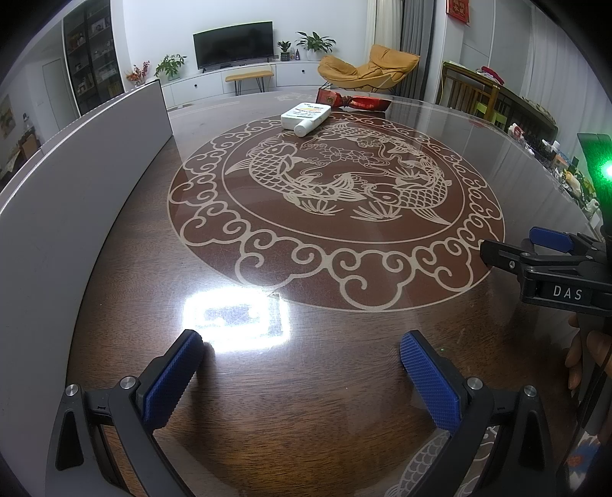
What depth does the camera see pixel (314, 267) at? -> That's 14.0 cm.
Which one is farther, camera-wise: pixel (215, 130) or pixel (366, 444)? -> My answer is pixel (215, 130).
Determine whether pixel (319, 319) is located at a distance greater than 6 cm from the camera. -> Yes
Which is further into the scene, pixel (323, 453) or pixel (352, 176)? -> Pixel (352, 176), I'd say.
Estimate how far from the lens pixel (387, 348) is. -> It's roughly 11.0 cm from the lens.
Let me check the distance from pixel (314, 267) to pixel (215, 130). -> ~26.8 cm
Between pixel (366, 444) and pixel (352, 176), what's the distance? -> Around 19.9 cm.
